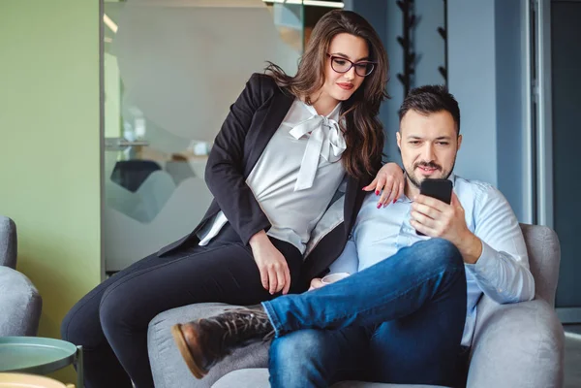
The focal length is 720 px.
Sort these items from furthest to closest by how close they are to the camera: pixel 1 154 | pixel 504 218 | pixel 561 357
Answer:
1. pixel 1 154
2. pixel 504 218
3. pixel 561 357

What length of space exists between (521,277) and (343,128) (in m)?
0.74

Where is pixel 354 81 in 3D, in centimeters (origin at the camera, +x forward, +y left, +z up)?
(217, -19, 34)

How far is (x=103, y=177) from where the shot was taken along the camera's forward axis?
3195mm

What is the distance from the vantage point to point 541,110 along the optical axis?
14.9ft

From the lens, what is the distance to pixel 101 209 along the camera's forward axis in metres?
3.15

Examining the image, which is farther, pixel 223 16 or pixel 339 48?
pixel 223 16

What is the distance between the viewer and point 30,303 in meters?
2.44

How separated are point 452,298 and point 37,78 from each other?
216 cm

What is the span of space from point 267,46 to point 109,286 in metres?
3.56

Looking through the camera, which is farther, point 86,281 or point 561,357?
point 86,281

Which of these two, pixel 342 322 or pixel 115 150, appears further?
pixel 115 150

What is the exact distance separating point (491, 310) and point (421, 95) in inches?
26.9

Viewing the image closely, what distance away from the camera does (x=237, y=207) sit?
2.06 m

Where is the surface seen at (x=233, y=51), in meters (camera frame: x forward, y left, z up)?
(5.29, 0.42, 1.05)

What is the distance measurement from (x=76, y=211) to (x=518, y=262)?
1.98 m

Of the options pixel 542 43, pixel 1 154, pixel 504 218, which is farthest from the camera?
pixel 542 43

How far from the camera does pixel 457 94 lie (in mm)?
4930

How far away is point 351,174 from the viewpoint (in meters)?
2.21

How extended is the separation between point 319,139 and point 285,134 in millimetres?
108

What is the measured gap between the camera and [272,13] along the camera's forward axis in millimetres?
5324

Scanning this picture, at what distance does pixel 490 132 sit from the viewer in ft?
14.9

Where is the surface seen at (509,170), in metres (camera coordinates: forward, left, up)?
(4.53, -1.39, 0.15)
